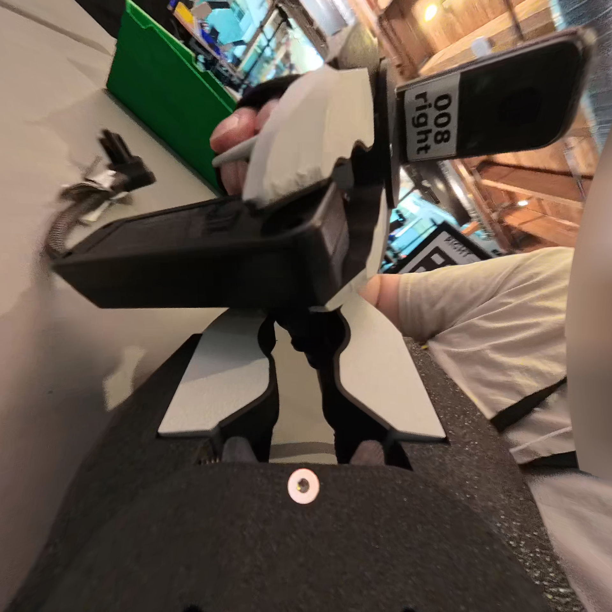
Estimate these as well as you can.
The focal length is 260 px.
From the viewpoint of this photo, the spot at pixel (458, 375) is 12 inches away.
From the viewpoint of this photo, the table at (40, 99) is 9 inches away.
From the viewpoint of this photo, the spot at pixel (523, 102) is 5 inches away.
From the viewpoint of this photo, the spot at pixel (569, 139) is 120 inches away.
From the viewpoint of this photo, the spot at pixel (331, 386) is 3 inches away.
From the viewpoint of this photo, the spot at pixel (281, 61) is 191 inches away.
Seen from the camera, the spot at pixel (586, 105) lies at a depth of 81 inches.
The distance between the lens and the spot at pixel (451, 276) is 14 inches.
